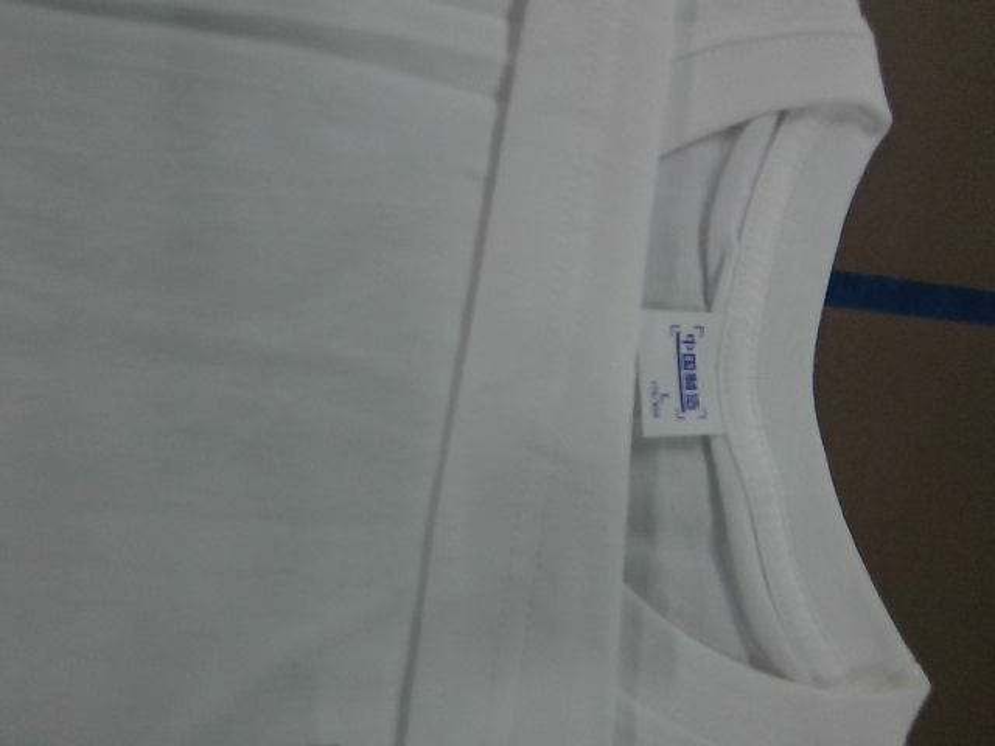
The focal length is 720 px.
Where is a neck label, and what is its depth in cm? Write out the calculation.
Location: (678, 341)
Endpoints: (679, 311), (681, 435)
Span in pixels = √((681 - 679)² + (435 - 311)²) = 124 px
Physical span ≈ 3.0 cm
Distance from the camera = focal length · physical span / span in pixels = 720 · 3.0 / 124 = 17.4 cm
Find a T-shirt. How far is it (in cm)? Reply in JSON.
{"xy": [344, 257], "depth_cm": 15.6}
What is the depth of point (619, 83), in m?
0.176
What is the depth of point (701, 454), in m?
0.173
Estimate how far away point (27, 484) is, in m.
0.138
